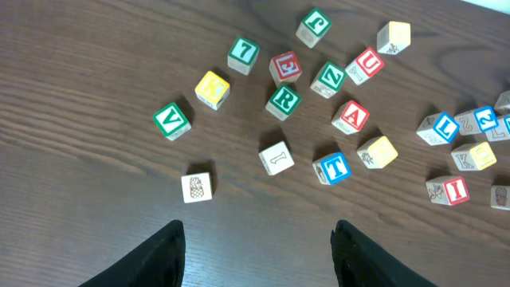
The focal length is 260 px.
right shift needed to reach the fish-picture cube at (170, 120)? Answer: No
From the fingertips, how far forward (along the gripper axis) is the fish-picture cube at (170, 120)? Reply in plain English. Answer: In the gripper's forward direction, the gap from the tips to the fish-picture cube at (170, 120) measures 20.1 centimetres.
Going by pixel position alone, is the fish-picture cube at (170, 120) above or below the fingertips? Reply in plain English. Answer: The fish-picture cube at (170, 120) appears above the fingertips in the photo.
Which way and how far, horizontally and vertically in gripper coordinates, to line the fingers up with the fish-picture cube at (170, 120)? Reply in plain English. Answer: To center the fish-picture cube at (170, 120) on the tool axis, the gripper moves 9.6 centimetres left and 3.2 centimetres down.
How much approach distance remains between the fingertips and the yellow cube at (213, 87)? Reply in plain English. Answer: Depth-wise, along the approach, the yellow cube at (213, 87) lies in front of the fingers by 22.8 centimetres.
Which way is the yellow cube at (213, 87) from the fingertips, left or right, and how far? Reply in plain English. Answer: With respect to the gripper tips, the lateral displacement of the yellow cube at (213, 87) is 5.0 centimetres left.
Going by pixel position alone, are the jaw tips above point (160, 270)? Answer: Yes.
